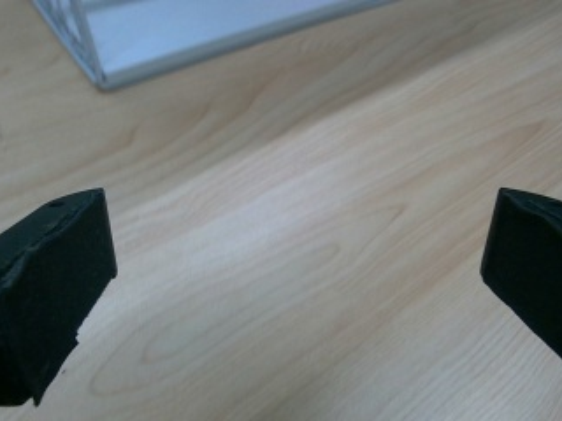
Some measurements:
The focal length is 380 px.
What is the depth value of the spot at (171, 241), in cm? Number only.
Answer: 19.3
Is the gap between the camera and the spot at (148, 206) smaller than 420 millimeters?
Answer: Yes
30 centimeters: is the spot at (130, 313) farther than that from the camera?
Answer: No
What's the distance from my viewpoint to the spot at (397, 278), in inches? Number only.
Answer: 7.6
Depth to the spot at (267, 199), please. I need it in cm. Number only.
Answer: 21.2
